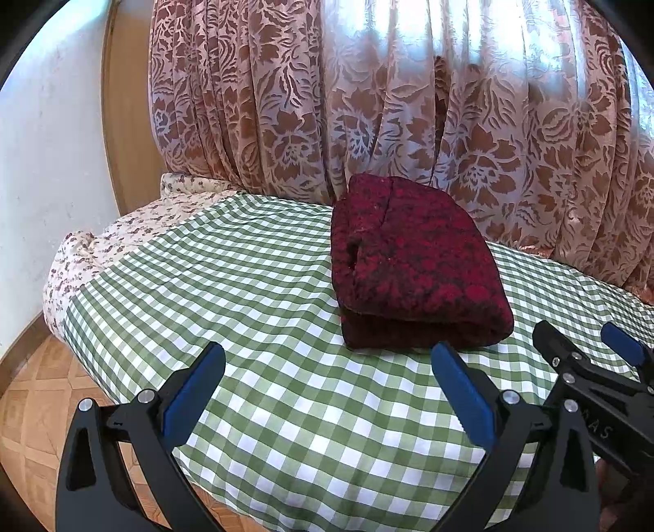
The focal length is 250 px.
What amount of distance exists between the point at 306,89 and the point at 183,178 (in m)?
0.558

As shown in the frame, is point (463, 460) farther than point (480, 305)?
No

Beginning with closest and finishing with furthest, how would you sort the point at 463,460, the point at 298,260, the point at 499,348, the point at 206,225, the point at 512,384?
1. the point at 463,460
2. the point at 512,384
3. the point at 499,348
4. the point at 298,260
5. the point at 206,225

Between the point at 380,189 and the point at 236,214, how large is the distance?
377 millimetres

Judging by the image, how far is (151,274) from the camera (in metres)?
0.381

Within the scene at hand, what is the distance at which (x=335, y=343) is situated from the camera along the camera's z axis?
0.264m

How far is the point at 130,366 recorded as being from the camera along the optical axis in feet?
0.716

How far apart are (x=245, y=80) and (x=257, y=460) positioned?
2.346ft

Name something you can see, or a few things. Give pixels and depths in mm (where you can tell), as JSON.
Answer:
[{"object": "white wall", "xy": [44, 184]}, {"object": "flowered sheet", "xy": [123, 233], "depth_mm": 533}, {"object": "green checked cloth", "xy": [253, 294], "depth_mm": 346}, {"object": "dark red patterned garment", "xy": [413, 266], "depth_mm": 220}]

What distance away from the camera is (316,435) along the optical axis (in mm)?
178

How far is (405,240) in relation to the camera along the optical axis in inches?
9.98

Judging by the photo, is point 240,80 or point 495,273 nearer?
point 495,273

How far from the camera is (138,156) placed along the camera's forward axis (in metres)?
0.990

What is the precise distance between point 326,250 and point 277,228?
0.138 metres

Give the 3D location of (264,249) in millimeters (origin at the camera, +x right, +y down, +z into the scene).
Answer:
(-113, -45, 450)

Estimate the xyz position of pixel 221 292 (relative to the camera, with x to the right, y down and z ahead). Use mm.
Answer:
(-154, 28, 349)

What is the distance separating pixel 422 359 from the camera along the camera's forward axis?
0.250 m

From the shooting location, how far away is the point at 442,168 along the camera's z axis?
462 mm
